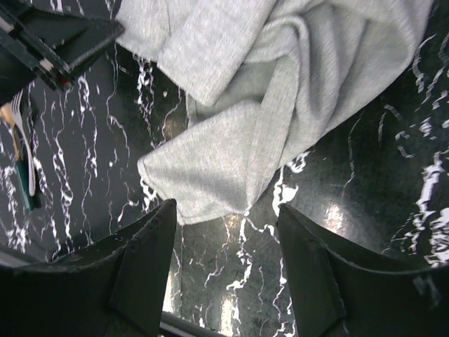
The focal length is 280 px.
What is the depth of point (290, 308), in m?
0.298
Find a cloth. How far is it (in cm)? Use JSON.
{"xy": [267, 97], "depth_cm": 23.0}
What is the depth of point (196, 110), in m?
0.293
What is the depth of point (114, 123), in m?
0.345
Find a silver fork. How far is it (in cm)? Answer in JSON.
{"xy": [27, 144], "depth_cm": 42.4}
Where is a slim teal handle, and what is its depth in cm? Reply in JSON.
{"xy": [21, 168], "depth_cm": 43.2}
